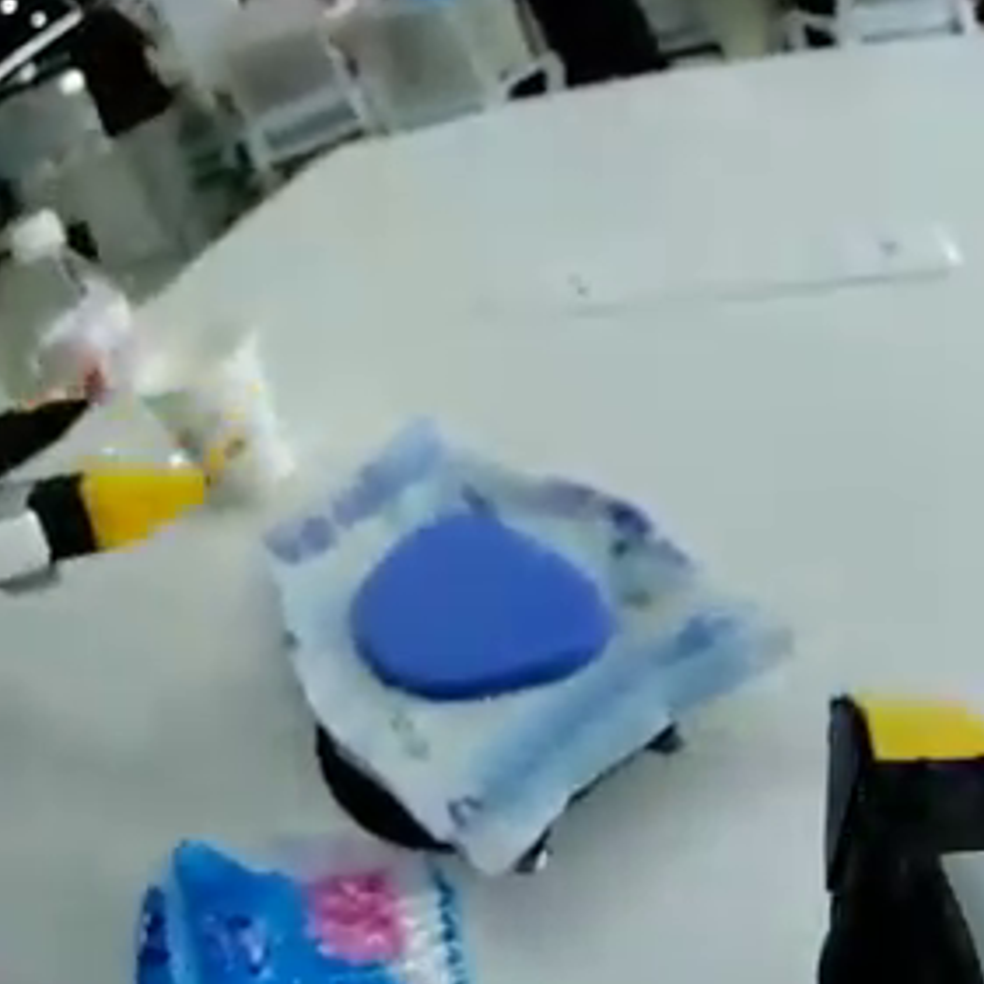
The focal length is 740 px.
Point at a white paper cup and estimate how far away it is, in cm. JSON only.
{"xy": [204, 383], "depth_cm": 35.6}
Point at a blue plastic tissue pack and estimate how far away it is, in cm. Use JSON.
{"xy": [492, 768], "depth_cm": 17.1}
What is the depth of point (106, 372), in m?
0.406
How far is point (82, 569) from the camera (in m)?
0.393
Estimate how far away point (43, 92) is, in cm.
446.6
